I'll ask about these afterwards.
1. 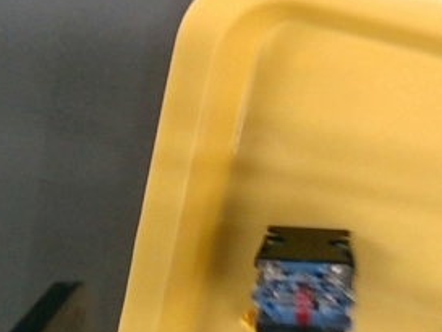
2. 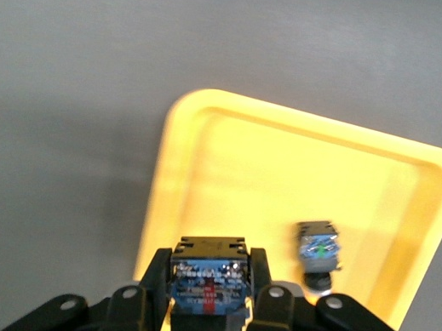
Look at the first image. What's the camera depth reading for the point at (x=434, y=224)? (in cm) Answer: 24.1
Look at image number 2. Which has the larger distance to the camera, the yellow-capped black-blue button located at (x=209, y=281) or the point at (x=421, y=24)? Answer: point at (x=421, y=24)
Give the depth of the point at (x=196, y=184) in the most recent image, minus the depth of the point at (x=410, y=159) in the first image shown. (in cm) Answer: 8.6
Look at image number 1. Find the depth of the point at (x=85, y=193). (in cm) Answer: 26.6
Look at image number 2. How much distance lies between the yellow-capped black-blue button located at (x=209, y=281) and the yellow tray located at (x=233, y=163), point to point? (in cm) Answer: 18.0
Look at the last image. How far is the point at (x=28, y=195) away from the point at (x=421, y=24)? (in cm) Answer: 40.0
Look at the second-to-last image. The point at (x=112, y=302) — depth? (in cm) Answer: 28.0
